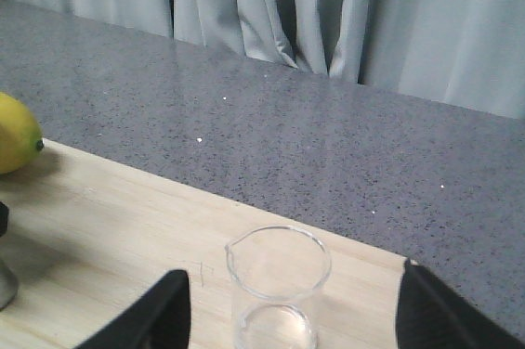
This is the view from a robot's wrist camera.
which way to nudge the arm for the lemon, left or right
left
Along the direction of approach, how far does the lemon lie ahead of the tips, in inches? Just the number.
8.6
